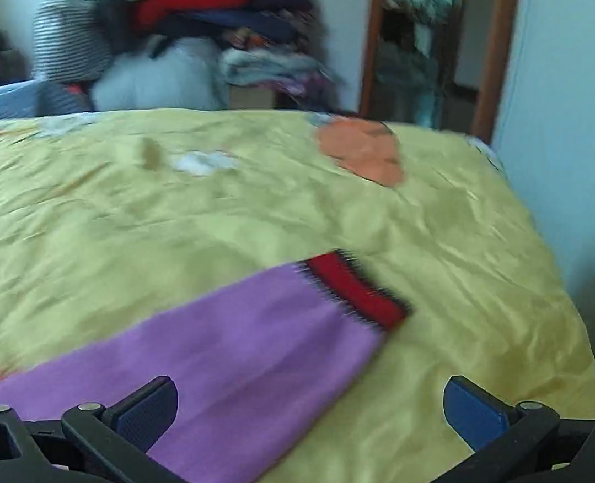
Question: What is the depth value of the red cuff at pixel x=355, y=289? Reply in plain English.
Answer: The estimated depth of the red cuff at pixel x=355, y=289 from the camera is 0.218 m.

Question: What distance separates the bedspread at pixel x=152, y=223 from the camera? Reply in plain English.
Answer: The range from the camera to the bedspread at pixel x=152, y=223 is 0.277 m.

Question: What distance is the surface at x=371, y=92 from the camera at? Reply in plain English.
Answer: The surface at x=371, y=92 sits 2.166 m from the camera.

